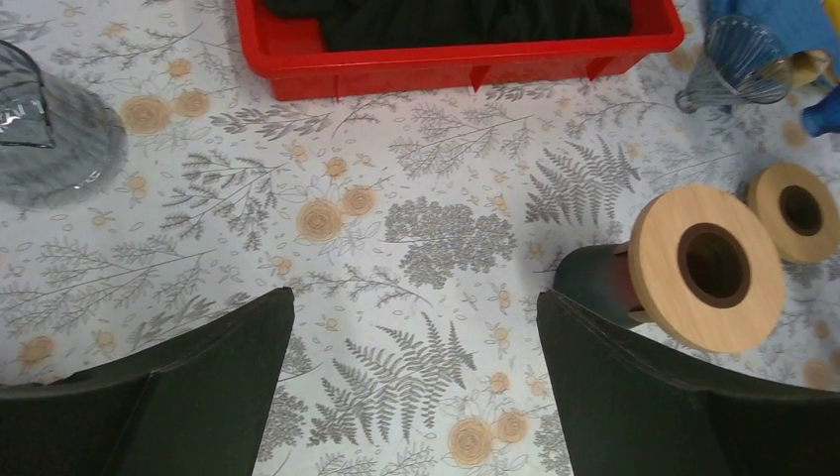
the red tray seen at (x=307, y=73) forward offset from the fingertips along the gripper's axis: 24.7 centimeters.
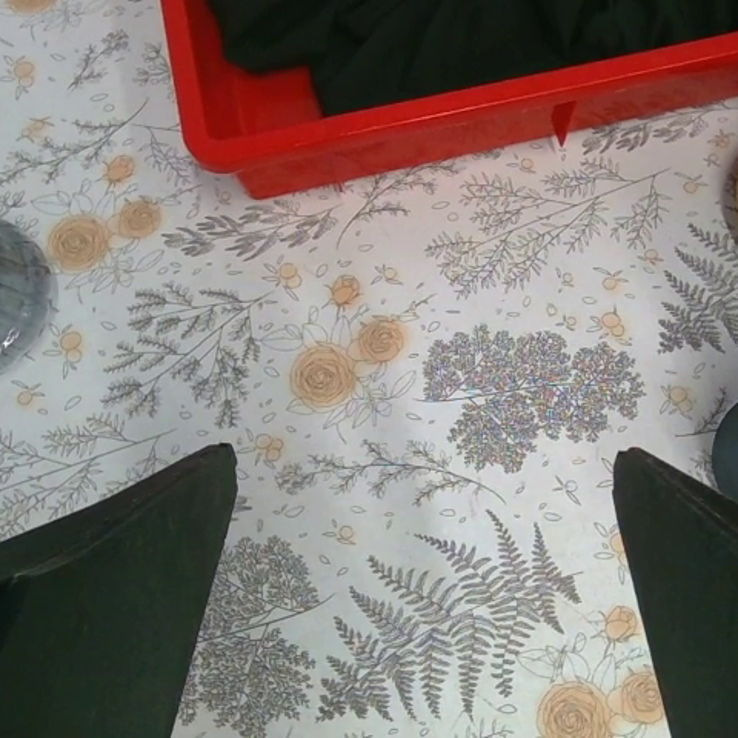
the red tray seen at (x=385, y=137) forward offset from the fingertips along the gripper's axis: 24.9 centimeters.
